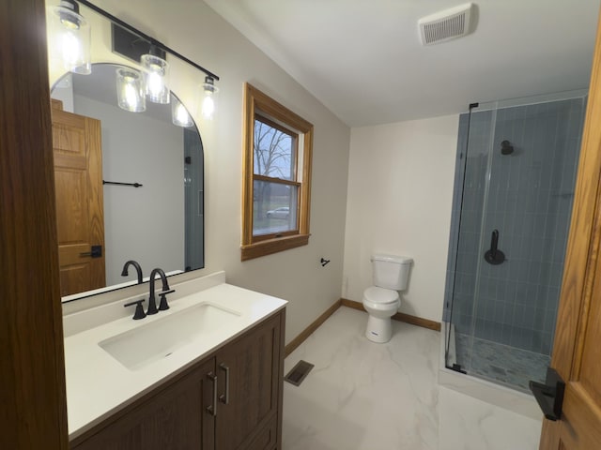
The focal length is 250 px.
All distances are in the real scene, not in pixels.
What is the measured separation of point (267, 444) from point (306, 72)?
2384 millimetres

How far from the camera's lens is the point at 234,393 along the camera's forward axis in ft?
3.41

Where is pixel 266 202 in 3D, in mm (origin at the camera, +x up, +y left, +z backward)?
(184, 275, -2018)

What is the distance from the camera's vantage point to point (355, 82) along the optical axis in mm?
2039

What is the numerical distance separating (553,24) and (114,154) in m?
2.33

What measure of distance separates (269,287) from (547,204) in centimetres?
256

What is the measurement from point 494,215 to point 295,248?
6.31 ft

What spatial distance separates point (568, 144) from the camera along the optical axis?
7.06 ft

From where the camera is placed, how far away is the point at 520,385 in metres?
1.85

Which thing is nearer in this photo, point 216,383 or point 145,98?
point 216,383

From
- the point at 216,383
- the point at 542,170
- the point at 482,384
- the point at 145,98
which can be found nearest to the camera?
the point at 216,383

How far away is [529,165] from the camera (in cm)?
228

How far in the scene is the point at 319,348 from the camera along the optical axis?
2.35 meters

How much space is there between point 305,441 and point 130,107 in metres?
1.98

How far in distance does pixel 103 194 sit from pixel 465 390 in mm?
2613

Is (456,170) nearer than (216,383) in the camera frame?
No

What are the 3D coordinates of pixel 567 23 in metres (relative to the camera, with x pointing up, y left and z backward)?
(1.08, -1.44, -1.36)

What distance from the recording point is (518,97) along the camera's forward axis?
218cm

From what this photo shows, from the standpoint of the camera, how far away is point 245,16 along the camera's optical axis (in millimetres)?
1394

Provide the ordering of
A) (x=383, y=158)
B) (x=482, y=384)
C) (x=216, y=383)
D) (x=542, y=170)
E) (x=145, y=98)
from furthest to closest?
(x=383, y=158) → (x=542, y=170) → (x=482, y=384) → (x=145, y=98) → (x=216, y=383)

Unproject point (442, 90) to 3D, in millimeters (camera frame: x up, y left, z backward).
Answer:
(1126, -1189, -2104)

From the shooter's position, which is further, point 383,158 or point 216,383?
point 383,158

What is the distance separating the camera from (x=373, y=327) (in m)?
2.52
